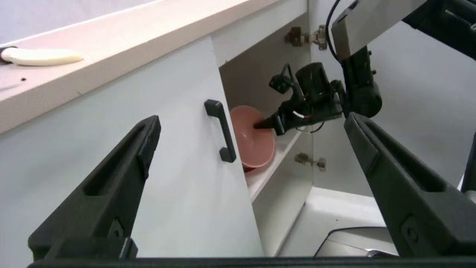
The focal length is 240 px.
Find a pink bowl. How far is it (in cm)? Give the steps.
Location: (255, 140)
Edge pixels: (247, 107), (262, 166)
Span in pixels = √((262 − 247)² + (166 − 107)²) = 61 px
Real span ≈ 15.0 cm
Distance = focal length × real span ÷ span in pixels = 240 × 15.0 ÷ 61 = 59.0 cm
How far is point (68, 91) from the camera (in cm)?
16.1
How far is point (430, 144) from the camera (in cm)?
64.2
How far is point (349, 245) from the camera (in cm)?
57.4
